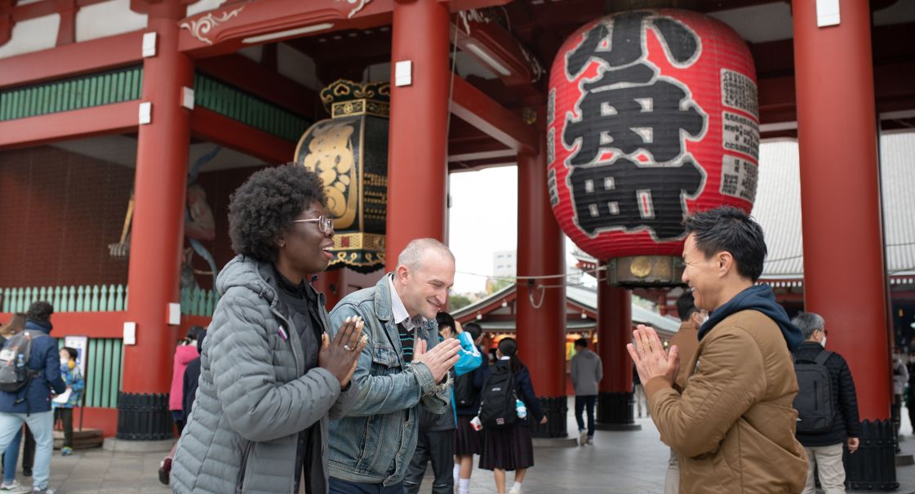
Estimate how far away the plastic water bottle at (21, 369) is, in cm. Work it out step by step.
Opposite edges: (20, 353), (20, 381)
Real size ~ 21.8 cm
Size in pixels = 381 - 353 = 28 px
Focal length ~ 800 px
Depth = focal length * real size / size in pixels = 800 * 21.8 / 28 = 622.9 cm
